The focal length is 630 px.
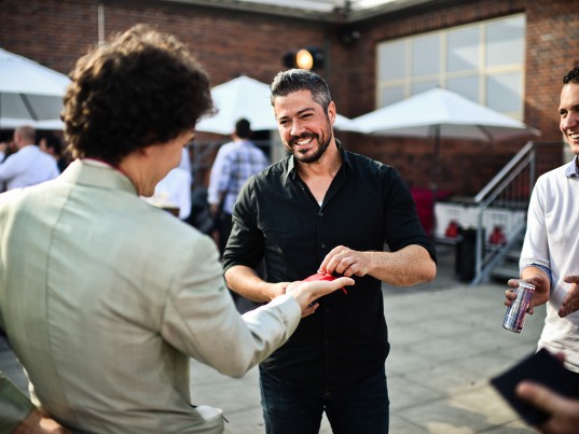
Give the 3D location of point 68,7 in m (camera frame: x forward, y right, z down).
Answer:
(13.66, -4.84, -4.61)

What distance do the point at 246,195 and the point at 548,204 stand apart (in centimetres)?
133

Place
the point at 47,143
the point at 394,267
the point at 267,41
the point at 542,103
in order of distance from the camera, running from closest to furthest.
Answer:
the point at 394,267
the point at 47,143
the point at 542,103
the point at 267,41

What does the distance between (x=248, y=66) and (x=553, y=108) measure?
721 cm

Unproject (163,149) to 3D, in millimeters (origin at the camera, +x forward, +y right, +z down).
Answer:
(1618, -327, -176)

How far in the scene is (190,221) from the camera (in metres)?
8.57

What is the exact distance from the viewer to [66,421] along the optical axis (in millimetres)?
1601

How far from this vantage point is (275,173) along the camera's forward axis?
279cm

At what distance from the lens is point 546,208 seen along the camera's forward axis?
9.07ft

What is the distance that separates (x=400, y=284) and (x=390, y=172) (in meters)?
0.52

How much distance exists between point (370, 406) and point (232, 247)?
89 cm

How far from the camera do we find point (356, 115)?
17.0 m

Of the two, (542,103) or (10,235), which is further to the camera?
(542,103)

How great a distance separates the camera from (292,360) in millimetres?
2549

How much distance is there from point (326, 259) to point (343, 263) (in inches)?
2.6

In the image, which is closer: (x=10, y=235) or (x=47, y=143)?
(x=10, y=235)

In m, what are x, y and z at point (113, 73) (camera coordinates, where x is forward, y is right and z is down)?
(1.52, -0.43, -0.35)

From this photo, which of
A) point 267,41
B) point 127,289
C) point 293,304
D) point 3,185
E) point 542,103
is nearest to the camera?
point 127,289

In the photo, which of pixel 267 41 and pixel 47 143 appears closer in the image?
pixel 47 143

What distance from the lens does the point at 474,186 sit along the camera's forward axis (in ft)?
45.4

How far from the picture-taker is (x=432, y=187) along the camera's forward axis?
13123 mm

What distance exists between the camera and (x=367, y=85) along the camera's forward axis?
54.8 feet

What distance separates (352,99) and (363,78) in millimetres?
670
